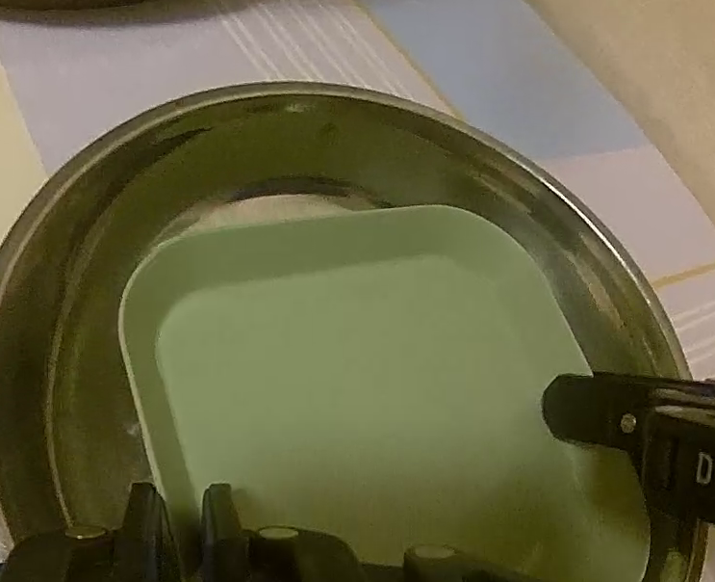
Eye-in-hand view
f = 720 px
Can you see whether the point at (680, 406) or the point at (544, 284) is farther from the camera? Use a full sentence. Given the point at (680, 406) and the point at (544, 284), the farther one from the lens is the point at (544, 284).
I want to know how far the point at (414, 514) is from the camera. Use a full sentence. Relative to the camera, the point at (414, 514) sits at a depth of 187 mm.
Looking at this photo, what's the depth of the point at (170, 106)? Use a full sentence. Relative to the camera, the point at (170, 106) sits at a depth of 205 mm.
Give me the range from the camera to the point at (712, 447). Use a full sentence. From where the picture was taken, the point at (712, 447) is about 146 mm away.
